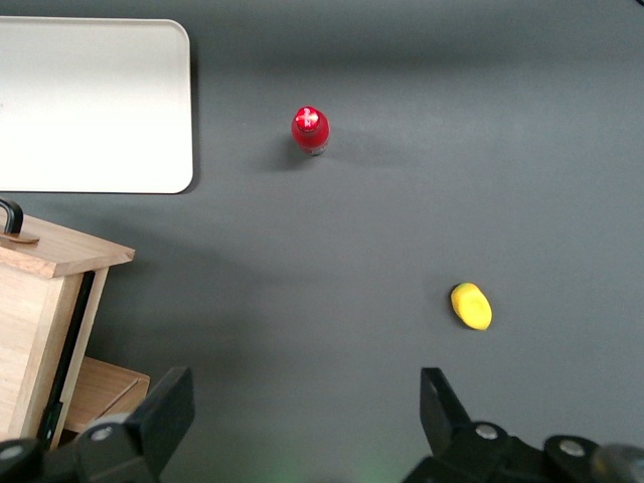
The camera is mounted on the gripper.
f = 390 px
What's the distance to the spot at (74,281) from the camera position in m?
0.412
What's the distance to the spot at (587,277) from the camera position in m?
0.667
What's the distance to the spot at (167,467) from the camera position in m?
0.694
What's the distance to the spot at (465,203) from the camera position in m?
0.648
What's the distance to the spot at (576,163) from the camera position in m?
0.643
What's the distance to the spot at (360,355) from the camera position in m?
0.676
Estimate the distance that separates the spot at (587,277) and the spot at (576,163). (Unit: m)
0.197
